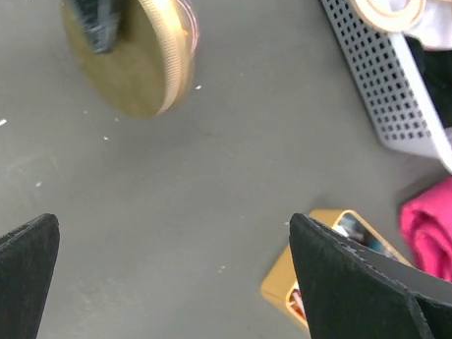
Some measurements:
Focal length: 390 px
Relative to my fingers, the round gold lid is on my left.
